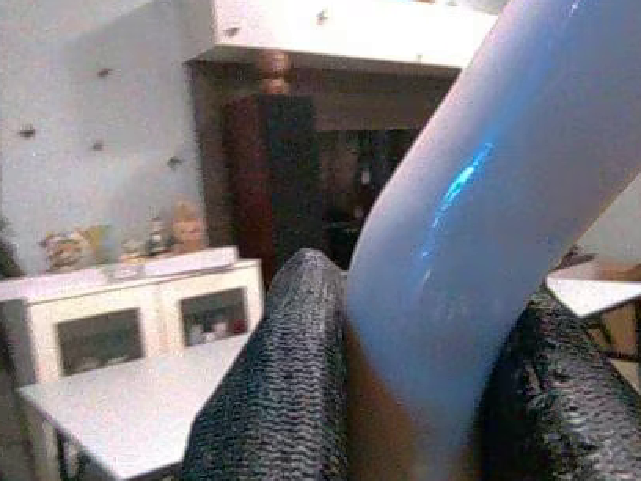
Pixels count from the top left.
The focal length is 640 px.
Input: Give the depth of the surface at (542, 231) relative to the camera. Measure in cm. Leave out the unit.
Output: 6.9
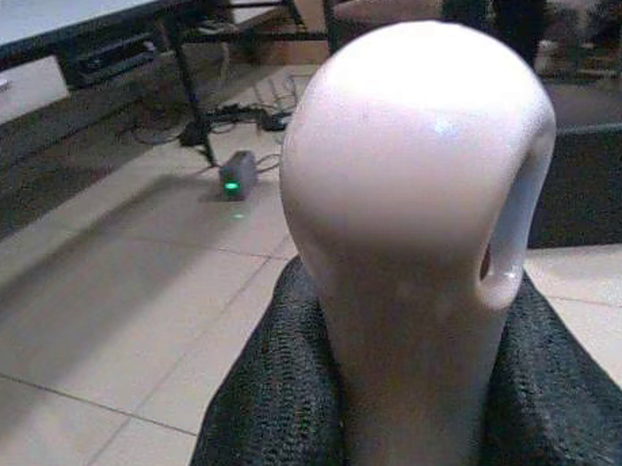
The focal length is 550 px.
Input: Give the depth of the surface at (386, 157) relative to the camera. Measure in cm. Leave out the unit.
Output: 5.8
